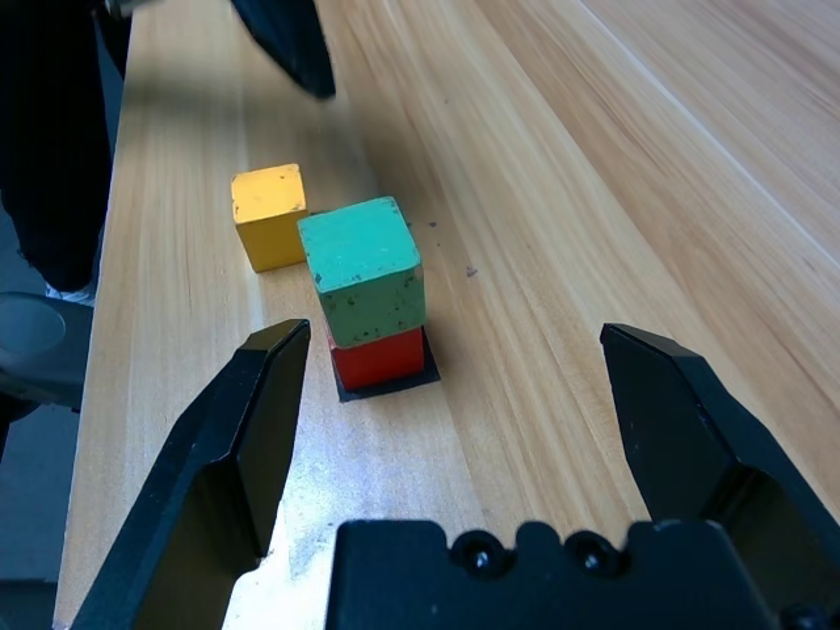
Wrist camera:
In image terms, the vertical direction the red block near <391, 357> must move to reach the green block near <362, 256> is up.
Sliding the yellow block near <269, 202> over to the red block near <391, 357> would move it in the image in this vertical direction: down.
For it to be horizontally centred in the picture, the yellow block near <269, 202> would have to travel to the right.
